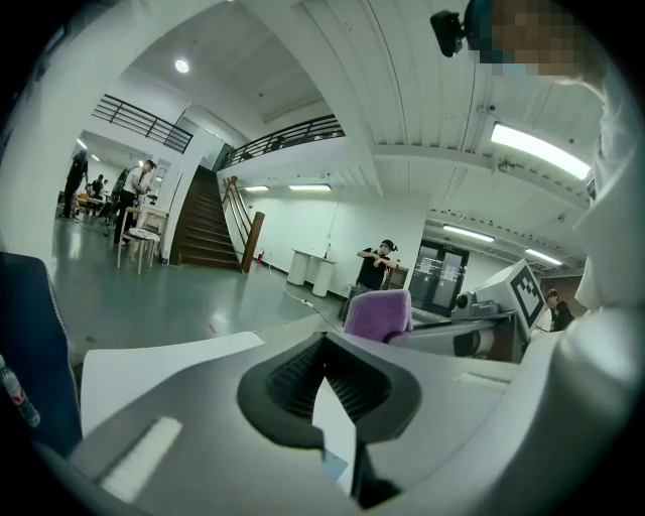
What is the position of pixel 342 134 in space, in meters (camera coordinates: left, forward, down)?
(-0.394, 2.552, -2.434)

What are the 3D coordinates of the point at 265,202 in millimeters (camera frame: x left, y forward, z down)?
(1875, 4694, -1787)

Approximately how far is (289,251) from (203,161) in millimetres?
6483

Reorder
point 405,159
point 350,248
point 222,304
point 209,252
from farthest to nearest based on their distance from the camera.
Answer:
point 350,248, point 209,252, point 405,159, point 222,304

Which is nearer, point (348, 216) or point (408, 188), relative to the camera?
point (408, 188)

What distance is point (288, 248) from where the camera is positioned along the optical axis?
4.065 m

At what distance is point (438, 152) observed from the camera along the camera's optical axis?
1.512 meters

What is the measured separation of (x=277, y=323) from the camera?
1495mm

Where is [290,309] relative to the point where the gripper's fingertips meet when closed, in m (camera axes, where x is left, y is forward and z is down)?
(0.426, 1.813, 0.659)

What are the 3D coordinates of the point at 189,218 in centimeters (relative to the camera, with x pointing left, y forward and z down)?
(285.9, 262.5, -82.1)

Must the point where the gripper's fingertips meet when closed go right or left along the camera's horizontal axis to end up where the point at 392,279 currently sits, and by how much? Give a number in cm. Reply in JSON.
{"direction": "right", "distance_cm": 127.8}

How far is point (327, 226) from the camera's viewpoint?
142.87 inches

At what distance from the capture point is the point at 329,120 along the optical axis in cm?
282.2

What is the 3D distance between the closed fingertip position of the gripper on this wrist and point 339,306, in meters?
2.806

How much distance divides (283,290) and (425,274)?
466.9 cm

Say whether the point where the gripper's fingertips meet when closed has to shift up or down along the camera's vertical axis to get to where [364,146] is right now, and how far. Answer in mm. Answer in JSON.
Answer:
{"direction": "up", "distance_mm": 1574}

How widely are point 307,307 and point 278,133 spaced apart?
4.520m

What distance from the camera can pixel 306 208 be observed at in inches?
155.98

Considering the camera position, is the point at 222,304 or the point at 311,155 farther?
the point at 311,155

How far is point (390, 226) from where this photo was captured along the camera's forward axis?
9.812 ft

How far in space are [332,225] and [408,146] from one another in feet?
7.417

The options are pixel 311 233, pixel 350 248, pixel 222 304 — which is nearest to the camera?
pixel 222 304

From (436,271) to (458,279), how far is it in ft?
2.641

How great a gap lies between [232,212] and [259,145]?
2539 mm

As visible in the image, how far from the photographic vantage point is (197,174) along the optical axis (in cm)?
391.6

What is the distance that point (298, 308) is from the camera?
6.776 feet

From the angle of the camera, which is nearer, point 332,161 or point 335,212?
point 332,161
